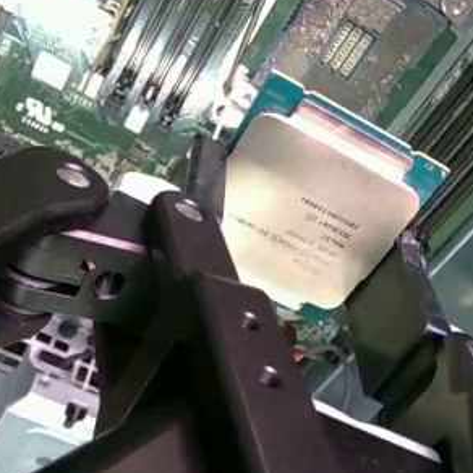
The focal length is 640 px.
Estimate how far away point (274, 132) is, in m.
0.136
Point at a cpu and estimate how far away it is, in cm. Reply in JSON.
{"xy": [332, 198], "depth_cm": 14.3}
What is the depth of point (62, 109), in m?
0.264
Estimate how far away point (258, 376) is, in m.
0.076
